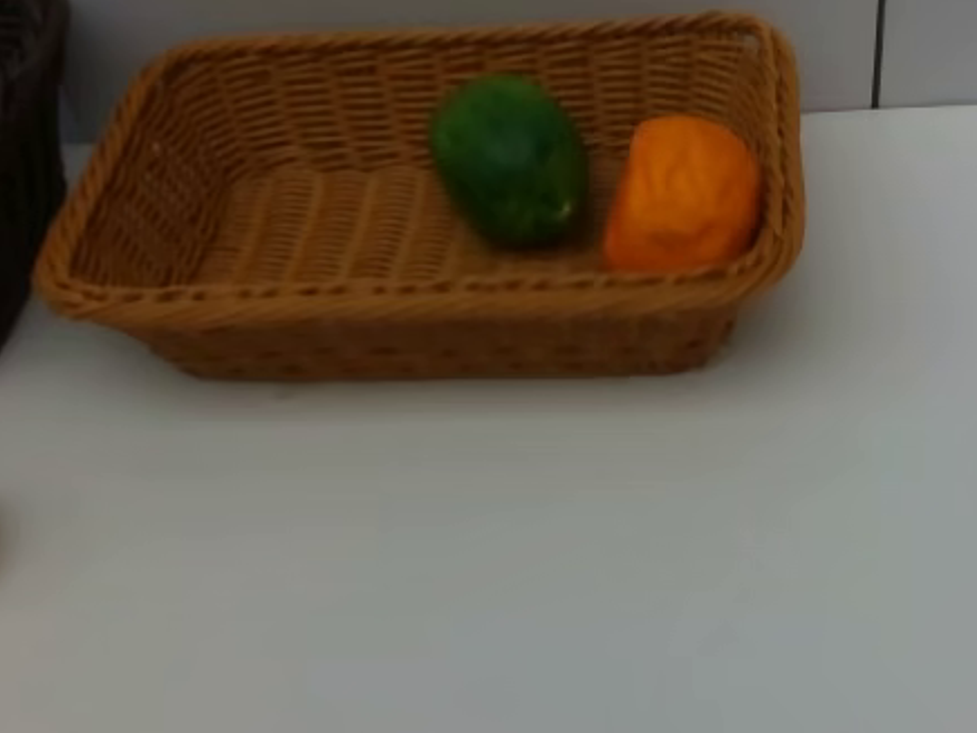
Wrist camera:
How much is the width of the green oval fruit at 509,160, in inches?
Best guess: 2.5 inches.

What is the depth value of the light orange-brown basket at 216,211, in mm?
The camera is 665 millimetres from the light orange-brown basket at 216,211.

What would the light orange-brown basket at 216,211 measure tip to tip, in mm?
It measures roughly 303 millimetres.

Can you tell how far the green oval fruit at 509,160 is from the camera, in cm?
I'd estimate 59.9 centimetres.

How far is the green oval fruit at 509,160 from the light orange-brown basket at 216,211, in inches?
Just about 6.3 inches.

